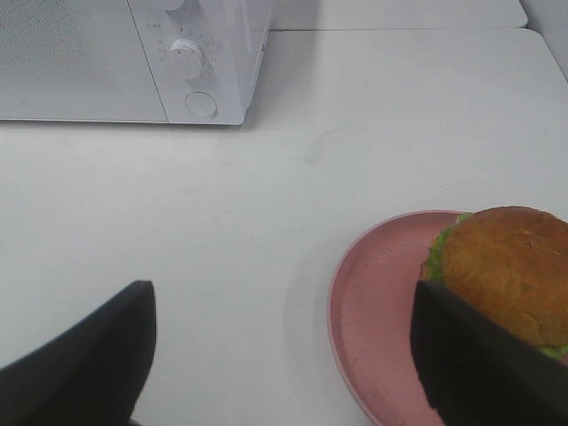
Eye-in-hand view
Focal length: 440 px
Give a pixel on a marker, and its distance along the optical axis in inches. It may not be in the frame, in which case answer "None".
None

